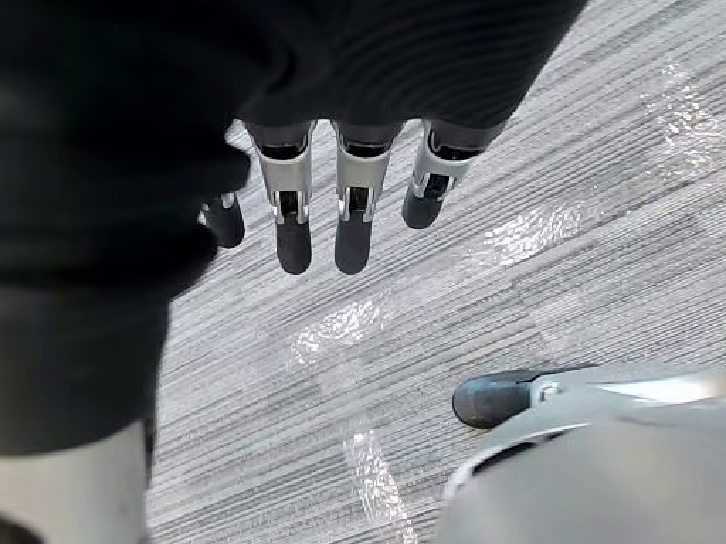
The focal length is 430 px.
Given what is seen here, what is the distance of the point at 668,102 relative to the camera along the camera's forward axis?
0.53 meters

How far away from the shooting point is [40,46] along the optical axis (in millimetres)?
34

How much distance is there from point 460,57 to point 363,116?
0.02 metres

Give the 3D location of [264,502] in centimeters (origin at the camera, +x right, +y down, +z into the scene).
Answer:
(-14.0, 32.5, 59.1)

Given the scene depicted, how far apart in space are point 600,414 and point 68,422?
0.24 metres

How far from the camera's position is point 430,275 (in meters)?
0.57

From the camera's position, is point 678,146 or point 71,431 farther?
point 678,146

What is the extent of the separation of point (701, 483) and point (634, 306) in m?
0.42

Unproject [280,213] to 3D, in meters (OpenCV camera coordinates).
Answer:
(-0.029, -0.021, 0.149)

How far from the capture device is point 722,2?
21.18 inches

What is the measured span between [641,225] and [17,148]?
1.940 feet

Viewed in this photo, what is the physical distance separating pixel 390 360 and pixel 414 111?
1.671 ft

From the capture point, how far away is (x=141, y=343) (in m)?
0.05

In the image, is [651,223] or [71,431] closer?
[71,431]

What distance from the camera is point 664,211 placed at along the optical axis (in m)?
0.51

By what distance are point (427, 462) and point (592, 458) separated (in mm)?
405

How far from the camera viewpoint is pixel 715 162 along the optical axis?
512mm

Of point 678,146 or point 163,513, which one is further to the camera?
point 163,513

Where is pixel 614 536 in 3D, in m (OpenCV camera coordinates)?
(0.077, 0.081, 0.137)

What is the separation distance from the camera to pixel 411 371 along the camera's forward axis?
55.7 cm

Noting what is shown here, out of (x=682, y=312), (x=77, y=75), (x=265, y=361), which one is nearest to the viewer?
(x=77, y=75)

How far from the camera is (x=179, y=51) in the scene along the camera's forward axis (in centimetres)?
4.0

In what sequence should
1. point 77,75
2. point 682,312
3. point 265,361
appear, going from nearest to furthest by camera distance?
point 77,75, point 682,312, point 265,361
